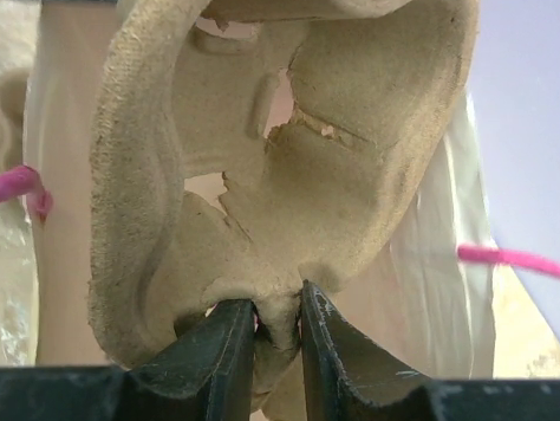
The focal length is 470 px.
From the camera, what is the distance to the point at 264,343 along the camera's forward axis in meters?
0.137

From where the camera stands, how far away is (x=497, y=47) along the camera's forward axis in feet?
1.376

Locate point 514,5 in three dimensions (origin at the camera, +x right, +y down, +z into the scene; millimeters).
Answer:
(195, -170, 391)

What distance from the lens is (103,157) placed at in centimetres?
8.0

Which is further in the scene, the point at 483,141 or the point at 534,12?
the point at 483,141

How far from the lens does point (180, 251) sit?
0.125m

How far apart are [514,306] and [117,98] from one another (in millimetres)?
554

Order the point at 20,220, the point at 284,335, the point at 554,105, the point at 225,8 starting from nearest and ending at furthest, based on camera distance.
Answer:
1. the point at 225,8
2. the point at 284,335
3. the point at 20,220
4. the point at 554,105

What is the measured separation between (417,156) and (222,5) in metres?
0.065

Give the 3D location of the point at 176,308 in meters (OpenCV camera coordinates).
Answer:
(-0.027, 0.026, 0.121)

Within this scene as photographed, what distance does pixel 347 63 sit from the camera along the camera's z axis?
13.4 cm

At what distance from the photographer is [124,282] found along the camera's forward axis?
0.307ft

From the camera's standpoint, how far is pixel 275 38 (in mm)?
133

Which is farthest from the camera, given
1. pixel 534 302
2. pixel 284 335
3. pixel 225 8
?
pixel 534 302

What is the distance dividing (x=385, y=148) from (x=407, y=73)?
21mm

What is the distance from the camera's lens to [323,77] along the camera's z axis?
0.139 metres

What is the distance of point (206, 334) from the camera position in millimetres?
97

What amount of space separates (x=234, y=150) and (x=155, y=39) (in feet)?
0.238

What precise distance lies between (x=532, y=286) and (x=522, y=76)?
0.248 metres

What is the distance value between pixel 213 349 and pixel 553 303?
543 millimetres

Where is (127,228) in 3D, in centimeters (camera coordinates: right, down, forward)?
(-2.9, 0.4, 8.8)

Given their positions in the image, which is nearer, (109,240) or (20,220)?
(109,240)
